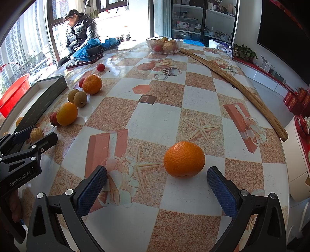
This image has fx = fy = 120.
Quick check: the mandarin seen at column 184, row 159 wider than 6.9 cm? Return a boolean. false
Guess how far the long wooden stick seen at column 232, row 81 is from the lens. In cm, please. 20.6 cm
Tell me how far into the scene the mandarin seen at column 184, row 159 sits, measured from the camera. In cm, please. 8.7 cm
